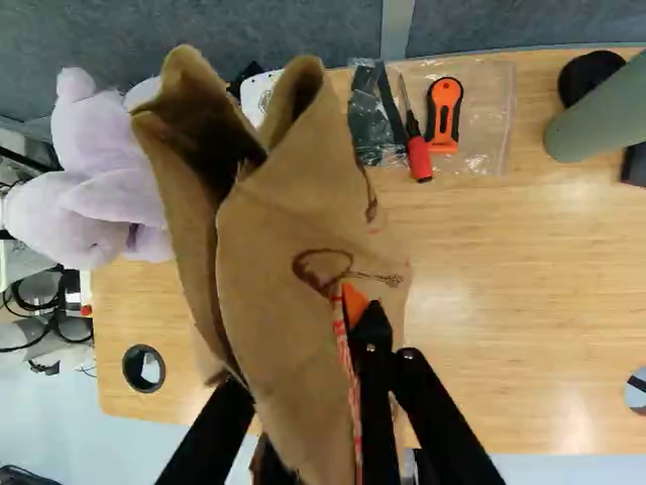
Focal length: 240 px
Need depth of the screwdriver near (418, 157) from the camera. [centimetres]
34.9 centimetres from the camera.

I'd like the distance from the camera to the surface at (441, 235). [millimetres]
Close to 368 millimetres.

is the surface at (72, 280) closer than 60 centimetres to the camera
Nope

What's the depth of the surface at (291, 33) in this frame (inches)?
I'd say 13.8 inches.

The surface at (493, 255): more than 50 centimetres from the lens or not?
Nope

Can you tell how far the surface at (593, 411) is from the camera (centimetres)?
Close to 34.4 centimetres.

